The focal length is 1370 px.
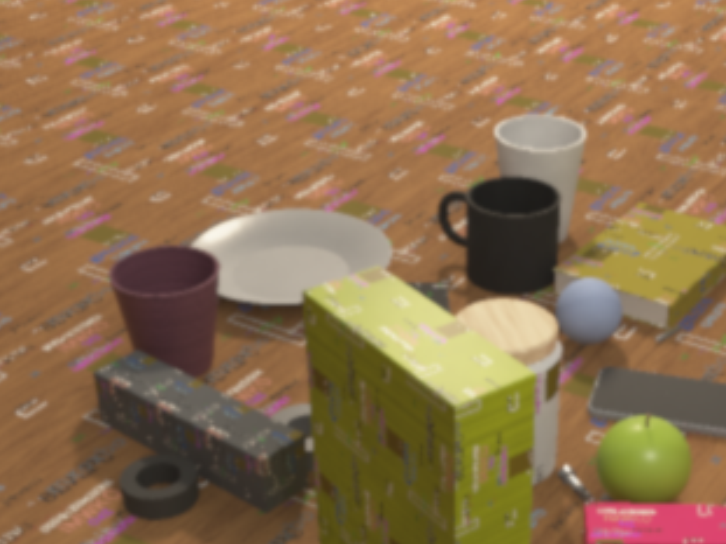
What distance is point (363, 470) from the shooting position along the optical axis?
0.843m

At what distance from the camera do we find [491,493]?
30.29 inches

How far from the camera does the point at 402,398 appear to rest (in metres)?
0.771

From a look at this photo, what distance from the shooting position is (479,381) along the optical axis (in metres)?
0.745

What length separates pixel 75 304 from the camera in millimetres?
1261

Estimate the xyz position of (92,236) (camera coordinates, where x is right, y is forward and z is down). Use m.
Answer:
(-0.260, 1.379, -0.032)

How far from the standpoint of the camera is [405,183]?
1.472 metres

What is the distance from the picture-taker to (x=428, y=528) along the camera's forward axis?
79.1 cm

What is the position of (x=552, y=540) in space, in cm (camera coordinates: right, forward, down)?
(13.1, 94.1, 18.7)

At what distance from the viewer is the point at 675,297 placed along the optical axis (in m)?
1.187

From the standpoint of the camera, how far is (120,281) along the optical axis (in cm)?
114.1

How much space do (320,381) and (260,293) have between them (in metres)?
0.413

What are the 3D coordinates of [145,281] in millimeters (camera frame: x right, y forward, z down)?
(-178, 1166, 9)
